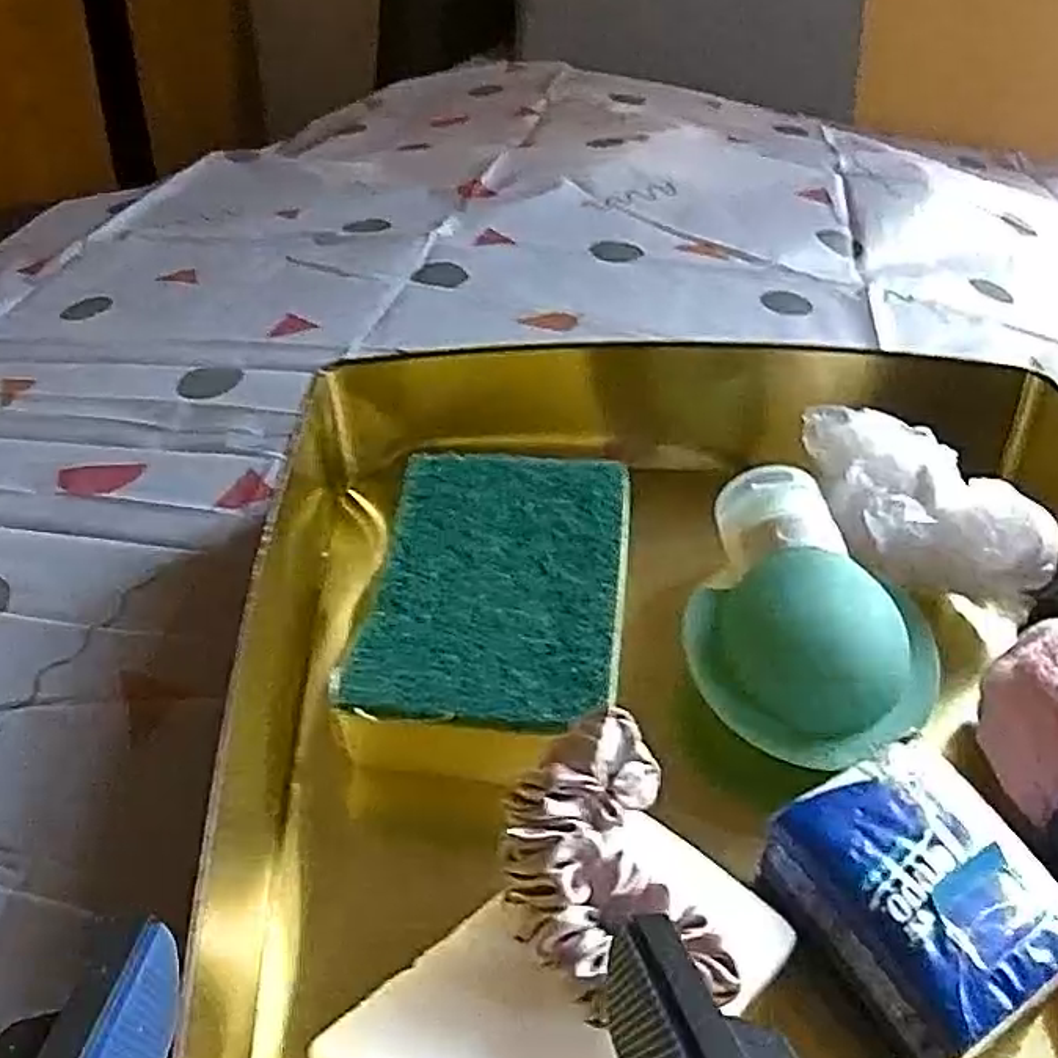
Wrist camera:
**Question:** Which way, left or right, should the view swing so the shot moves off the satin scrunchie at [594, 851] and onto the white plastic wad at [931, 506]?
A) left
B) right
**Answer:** B)

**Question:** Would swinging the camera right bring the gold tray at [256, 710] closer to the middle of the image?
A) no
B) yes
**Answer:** A)

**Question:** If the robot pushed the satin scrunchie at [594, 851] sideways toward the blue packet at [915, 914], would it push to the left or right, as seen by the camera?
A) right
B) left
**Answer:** A)

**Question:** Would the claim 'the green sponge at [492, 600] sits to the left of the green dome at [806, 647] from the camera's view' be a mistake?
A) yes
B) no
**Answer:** B)

